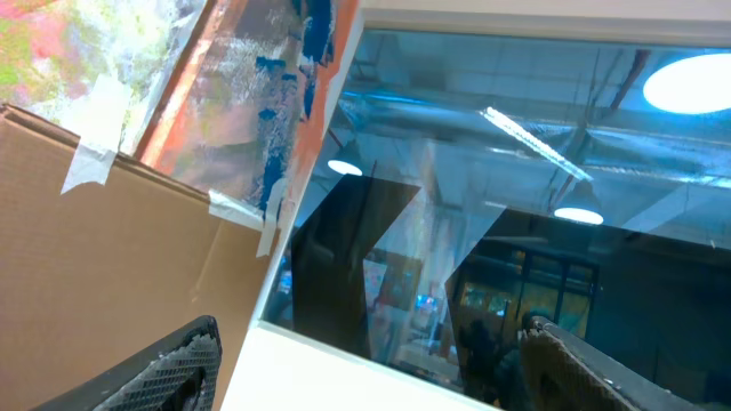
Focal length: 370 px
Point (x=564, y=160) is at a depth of 842 mm.
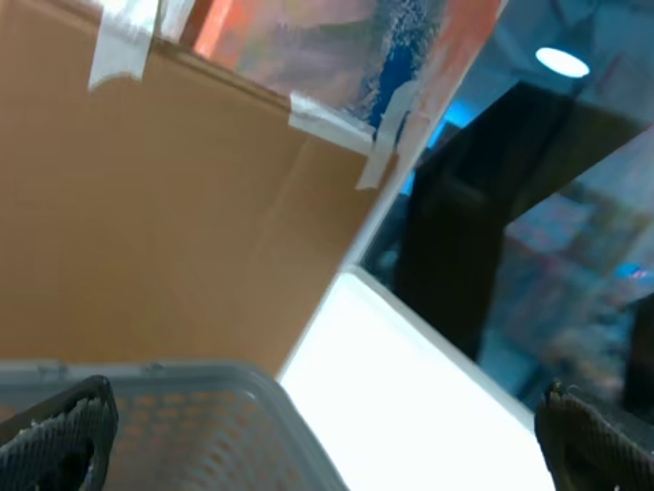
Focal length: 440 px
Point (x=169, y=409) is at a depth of 509 mm.
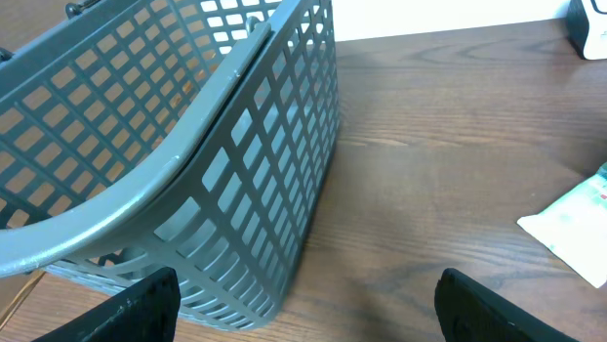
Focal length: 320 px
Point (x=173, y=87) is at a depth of 488 mm.
